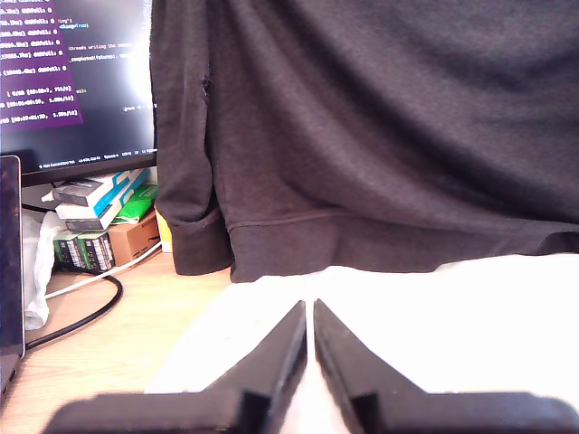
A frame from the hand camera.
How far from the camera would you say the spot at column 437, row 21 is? ~384 millimetres
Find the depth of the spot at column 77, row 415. ~55 millimetres
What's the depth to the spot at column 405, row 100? ~384 millimetres
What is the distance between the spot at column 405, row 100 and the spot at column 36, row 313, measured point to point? ~416 millimetres
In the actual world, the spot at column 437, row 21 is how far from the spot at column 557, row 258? ~258 millimetres
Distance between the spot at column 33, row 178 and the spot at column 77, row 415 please ~489 millimetres
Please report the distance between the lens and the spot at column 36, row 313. ~411 millimetres
